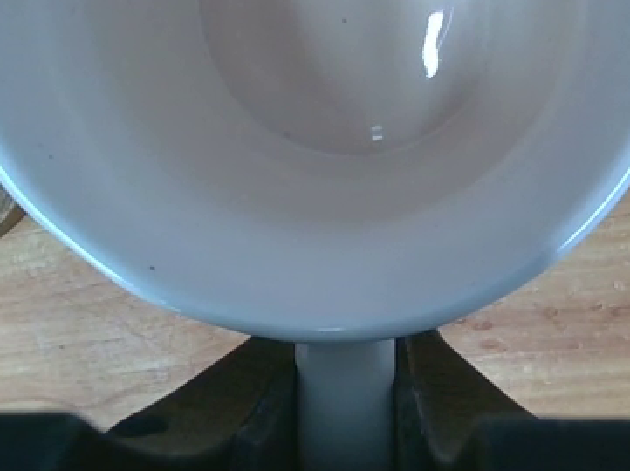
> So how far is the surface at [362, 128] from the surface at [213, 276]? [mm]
They're about 56mm apart.
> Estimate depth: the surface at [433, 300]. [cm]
It's 8.2cm away.
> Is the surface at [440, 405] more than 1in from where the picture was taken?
yes
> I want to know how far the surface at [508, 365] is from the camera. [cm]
That's 18.6cm.
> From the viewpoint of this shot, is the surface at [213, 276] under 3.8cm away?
no
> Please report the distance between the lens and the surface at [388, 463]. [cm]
Looks like 9.8cm.
